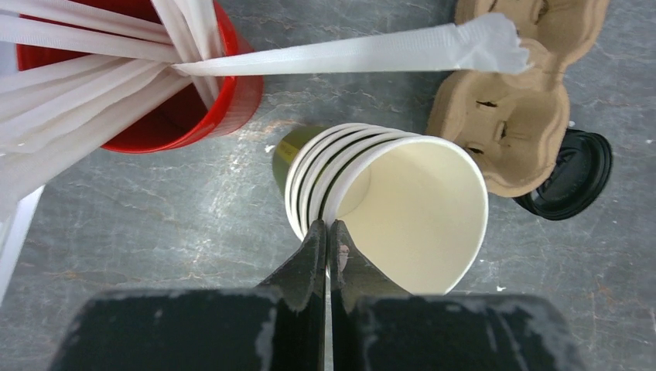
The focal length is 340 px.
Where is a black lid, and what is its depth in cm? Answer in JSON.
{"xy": [572, 187], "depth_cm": 34.8}
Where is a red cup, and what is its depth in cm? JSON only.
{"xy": [181, 121], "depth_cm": 31.9}
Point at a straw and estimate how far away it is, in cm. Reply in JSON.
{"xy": [151, 30], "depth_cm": 21.6}
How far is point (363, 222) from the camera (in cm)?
22.6
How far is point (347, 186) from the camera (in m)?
0.138
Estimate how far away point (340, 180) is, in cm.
14.2
